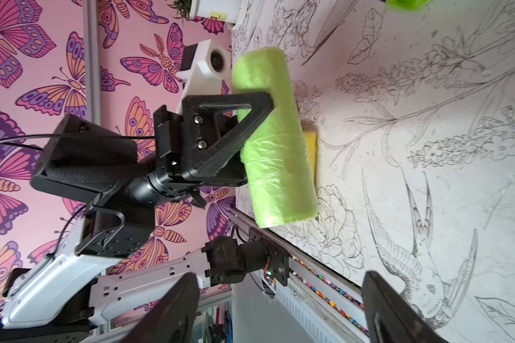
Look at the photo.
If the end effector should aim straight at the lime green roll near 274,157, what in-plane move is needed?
The lateral and vertical move bringing the gripper in line with the lime green roll near 274,157 is 0.4 centimeters to the left and 1.3 centimeters up.
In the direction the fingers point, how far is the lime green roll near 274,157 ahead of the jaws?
Looking down the gripper's axis, the fingertips are behind the lime green roll near 274,157 by 8.8 centimeters.
